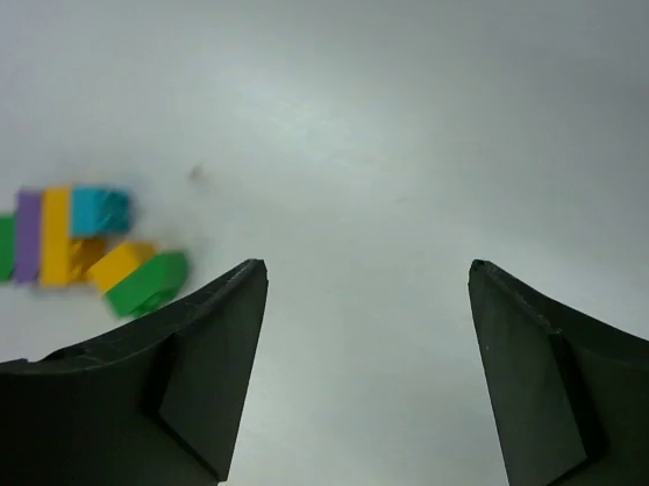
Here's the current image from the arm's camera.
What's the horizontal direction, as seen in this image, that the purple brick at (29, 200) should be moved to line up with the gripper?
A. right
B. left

A. right

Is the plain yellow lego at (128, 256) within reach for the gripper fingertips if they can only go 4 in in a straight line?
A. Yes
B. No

B. No

